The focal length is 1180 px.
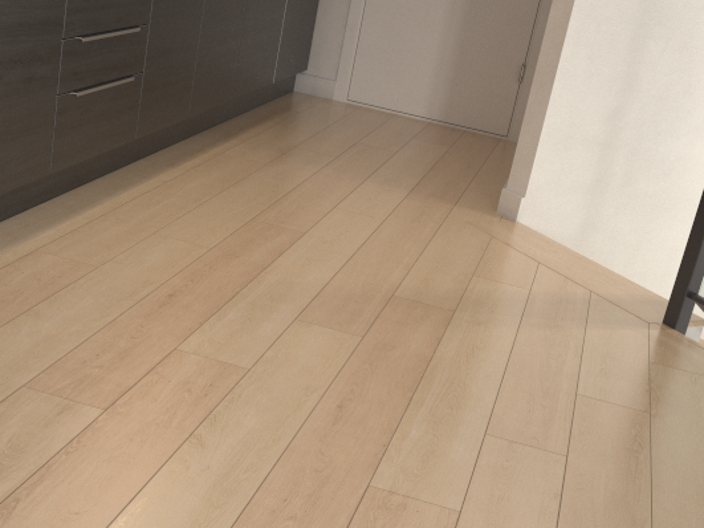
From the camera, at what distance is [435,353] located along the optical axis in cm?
293

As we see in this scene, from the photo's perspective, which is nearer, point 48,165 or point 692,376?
point 692,376

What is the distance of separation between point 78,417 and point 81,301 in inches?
24.1

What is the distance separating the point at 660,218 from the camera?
15.6ft

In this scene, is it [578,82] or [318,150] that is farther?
[318,150]

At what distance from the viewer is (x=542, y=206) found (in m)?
4.38

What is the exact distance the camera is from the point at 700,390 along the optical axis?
3038mm

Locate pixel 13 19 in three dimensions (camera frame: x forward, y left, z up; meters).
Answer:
(2.97, 0.84, 0.61)

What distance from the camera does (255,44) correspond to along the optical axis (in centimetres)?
503

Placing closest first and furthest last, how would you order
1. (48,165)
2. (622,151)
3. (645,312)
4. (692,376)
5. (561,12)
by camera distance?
(692,376) < (48,165) < (645,312) < (561,12) < (622,151)

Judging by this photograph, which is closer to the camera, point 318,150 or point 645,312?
point 645,312

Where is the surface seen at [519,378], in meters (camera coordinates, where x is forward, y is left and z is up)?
(2.87, -0.41, -0.28)

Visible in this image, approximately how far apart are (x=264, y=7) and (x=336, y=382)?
9.08ft

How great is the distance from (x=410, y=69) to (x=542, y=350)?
306 centimetres

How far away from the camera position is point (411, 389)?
2684 mm

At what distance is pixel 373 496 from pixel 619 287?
1856mm

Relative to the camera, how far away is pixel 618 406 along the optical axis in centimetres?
283

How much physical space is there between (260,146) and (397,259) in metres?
1.29

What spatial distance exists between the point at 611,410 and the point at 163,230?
1.42 metres

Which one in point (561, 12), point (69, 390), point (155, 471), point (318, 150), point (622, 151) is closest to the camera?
point (155, 471)

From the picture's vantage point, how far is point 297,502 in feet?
6.87

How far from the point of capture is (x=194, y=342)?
2.70 m

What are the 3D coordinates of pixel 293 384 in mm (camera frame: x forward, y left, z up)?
(2587, 129, -266)
